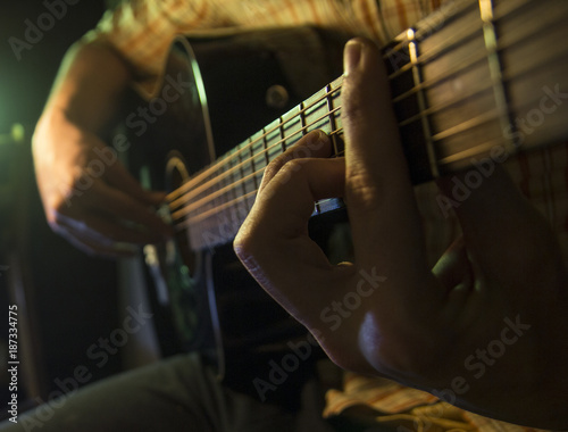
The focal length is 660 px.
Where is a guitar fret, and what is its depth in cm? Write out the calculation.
Location: (423, 106)
Endpoints: (409, 30), (435, 177)
Apparent span = sqrt((435 - 409)^2 + (177 - 30)^2) = 149 px
Real span: about 4.5 cm
Depth = focal length * real span / apparent span = 660 * 4.5 / 149 = 19.9 cm
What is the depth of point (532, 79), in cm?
17.9
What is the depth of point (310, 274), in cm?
21.0
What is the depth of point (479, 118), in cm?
18.8
